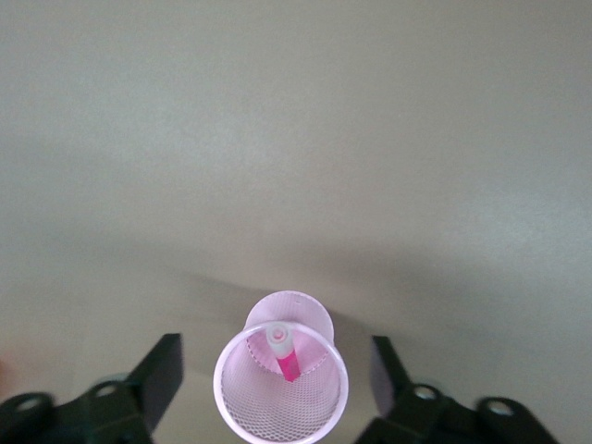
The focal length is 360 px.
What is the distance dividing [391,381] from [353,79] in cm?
26.5

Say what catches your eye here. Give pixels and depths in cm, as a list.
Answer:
- pink marker (288, 363): 25.6 cm

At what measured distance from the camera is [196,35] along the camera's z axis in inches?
12.30

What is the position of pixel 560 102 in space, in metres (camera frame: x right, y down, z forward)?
(0.226, -0.107, 0.307)

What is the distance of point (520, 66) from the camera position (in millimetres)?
306

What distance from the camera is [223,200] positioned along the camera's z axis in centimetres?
32.2

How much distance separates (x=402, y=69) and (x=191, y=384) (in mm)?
344

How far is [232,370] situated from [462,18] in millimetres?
345

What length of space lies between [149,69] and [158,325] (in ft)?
0.759

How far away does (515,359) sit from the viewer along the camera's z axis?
1.063 ft

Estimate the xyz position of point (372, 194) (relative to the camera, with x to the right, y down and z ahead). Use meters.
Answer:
(0.065, -0.028, 0.318)

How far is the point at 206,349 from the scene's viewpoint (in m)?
0.333

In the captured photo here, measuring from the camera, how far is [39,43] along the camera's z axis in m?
0.317

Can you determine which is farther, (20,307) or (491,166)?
(20,307)

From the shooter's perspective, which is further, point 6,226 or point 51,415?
point 6,226

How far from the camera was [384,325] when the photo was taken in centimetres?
32.5

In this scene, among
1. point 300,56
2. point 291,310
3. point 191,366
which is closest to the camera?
point 291,310

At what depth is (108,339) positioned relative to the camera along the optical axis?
13.17 inches
